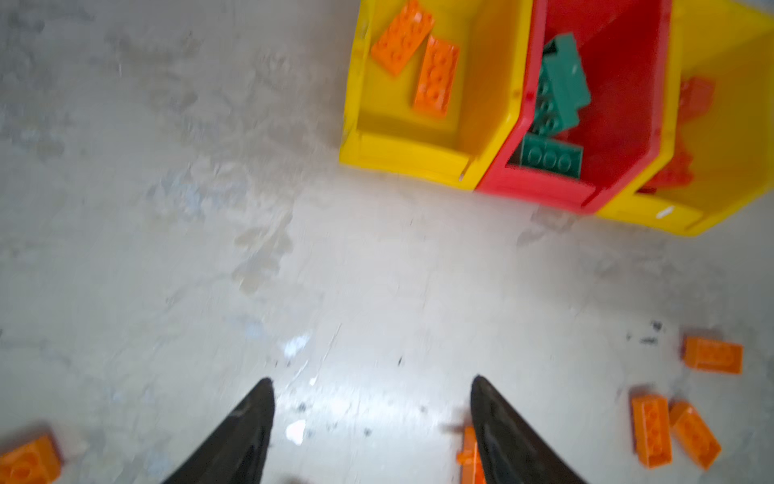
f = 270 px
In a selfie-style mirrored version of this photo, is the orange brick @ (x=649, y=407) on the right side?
no

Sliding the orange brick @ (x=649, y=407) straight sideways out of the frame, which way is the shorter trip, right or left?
right

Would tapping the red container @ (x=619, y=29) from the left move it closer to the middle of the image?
no

